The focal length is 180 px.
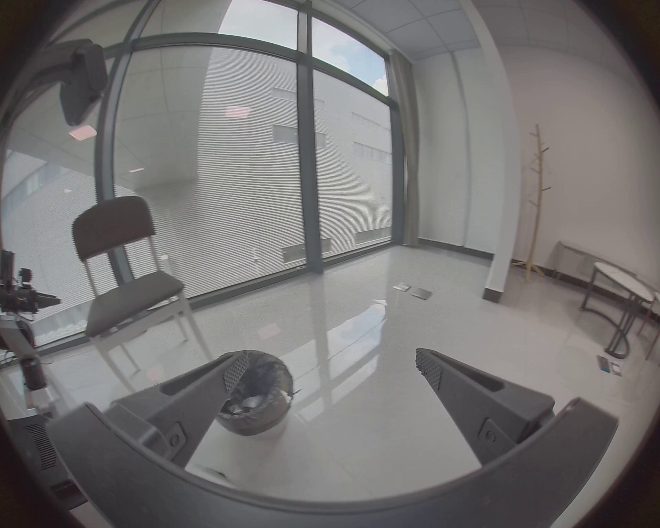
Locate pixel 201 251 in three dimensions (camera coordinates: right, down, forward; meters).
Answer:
(-0.934, -0.093, 1.118)

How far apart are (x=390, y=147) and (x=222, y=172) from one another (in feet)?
7.083

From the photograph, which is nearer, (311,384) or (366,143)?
(311,384)

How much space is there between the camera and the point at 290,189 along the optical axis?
145.6cm

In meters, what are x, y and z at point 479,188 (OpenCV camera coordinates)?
(1.901, -0.959, 1.733)

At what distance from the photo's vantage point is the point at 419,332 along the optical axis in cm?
86.3

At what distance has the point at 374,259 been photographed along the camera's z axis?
1.999 m

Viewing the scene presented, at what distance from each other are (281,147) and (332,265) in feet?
3.958

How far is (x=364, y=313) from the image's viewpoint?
1.063m

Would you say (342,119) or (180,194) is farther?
(342,119)

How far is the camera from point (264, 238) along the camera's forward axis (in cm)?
142.0

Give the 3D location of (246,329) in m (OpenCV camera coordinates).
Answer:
(-0.485, 0.376, 0.939)

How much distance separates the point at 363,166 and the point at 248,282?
5.711 feet

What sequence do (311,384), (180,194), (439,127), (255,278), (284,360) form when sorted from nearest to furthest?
(311,384)
(284,360)
(180,194)
(255,278)
(439,127)

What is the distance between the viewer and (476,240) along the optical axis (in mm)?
1939

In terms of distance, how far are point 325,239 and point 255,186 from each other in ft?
2.726

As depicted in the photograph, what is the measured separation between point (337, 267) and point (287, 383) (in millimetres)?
1407

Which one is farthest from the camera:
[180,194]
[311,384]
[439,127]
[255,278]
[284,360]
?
[439,127]

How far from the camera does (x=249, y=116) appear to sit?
1.062m

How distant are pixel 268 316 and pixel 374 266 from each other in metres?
1.138

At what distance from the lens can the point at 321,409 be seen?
0.522 metres

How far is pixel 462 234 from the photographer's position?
206.4 centimetres
